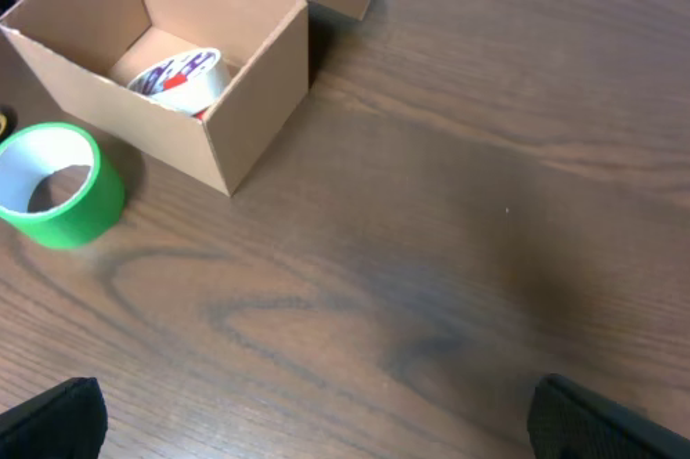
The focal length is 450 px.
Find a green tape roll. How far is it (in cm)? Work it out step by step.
Pixel: (49, 147)
Opposite edges: (14, 134), (88, 242)
Size in the image = √((88 − 14)² + (242 − 134)²) = 131 px
Real size ≈ 10.0 cm
Distance from the camera = focal length × real size ÷ size in the image = 450 × 10.0 ÷ 131 = 34.4 cm
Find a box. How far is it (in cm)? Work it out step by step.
Pixel: (86, 42)
Opposite edges: (53, 97), (302, 97)
Size in the image = 302 − 53 = 249 px
Real size ≈ 22.0 cm
Distance from the camera = focal length × real size ÷ size in the image = 450 × 22.0 ÷ 249 = 39.8 cm
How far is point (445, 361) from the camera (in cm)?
32.5
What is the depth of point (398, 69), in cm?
43.7
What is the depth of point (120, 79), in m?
0.431
